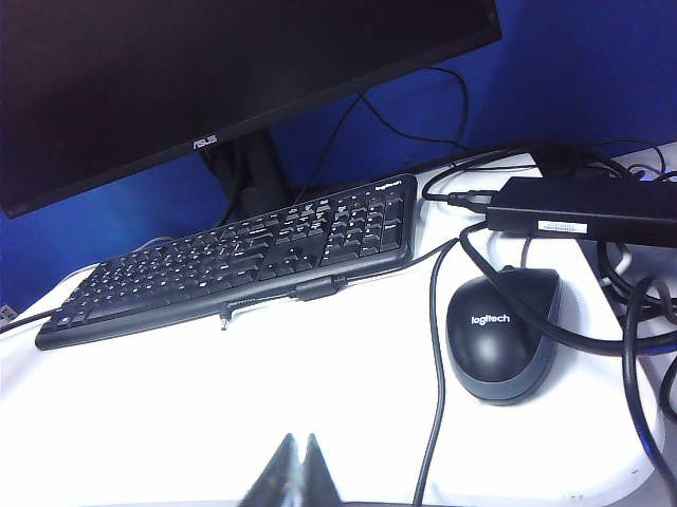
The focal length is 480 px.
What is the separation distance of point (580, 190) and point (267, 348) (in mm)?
266

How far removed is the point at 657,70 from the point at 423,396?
0.469 metres

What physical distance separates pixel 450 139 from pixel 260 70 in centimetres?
24.5

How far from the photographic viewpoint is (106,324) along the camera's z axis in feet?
1.628

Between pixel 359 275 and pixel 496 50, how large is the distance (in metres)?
0.309

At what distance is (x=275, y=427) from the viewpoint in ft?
0.971

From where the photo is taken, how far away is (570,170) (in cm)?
50.6

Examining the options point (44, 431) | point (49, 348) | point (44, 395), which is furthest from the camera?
point (49, 348)

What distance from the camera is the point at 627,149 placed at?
1.823 ft

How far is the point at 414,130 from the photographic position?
0.583m

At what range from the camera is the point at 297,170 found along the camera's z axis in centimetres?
63.0

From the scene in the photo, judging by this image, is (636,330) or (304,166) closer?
(636,330)

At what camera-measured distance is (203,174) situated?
2.213 ft

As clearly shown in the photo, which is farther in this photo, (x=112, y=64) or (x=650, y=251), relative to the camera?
(x=112, y=64)

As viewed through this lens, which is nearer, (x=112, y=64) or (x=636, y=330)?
(x=636, y=330)

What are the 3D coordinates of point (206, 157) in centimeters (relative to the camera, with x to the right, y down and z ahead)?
(-16.2, -11.1, 56.6)

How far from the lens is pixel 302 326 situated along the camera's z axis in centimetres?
38.5

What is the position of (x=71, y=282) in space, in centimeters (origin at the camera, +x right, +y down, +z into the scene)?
(-41.5, 4.7, 73.4)

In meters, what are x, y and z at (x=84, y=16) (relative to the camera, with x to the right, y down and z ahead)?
(-0.249, -0.225, 0.460)

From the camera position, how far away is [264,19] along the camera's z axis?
1.432 ft

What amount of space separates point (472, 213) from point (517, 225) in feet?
0.274

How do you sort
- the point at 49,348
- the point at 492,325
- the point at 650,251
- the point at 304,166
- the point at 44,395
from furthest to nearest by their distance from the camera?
the point at 304,166 > the point at 49,348 > the point at 44,395 > the point at 650,251 > the point at 492,325

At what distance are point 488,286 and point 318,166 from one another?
38.0 cm
